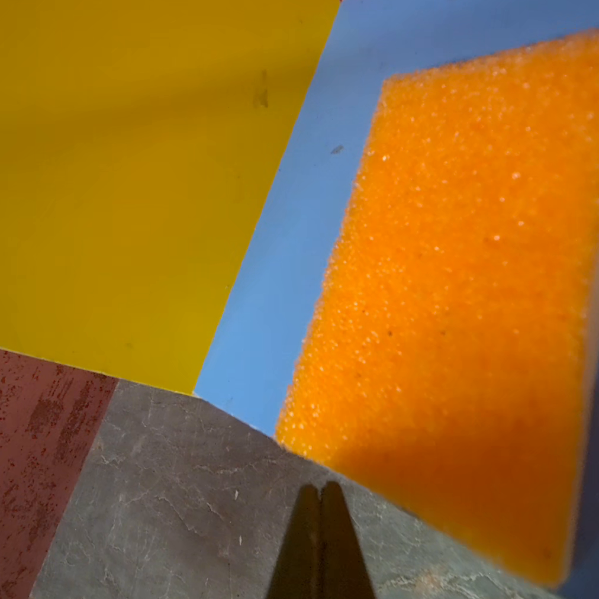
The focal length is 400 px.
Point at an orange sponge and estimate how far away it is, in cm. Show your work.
Location: (440, 394)
Edge pixels: (420, 516), (491, 56)
Size in the image = sqrt((491 - 420)^2 + (516 - 56)^2) = 465 px
Actual size: about 11.4 cm
Depth = focal length * actual size / size in the image = 400 * 11.4 / 465 = 9.8 cm
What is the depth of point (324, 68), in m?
0.199
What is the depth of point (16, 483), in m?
0.457
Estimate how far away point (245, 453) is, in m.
0.323
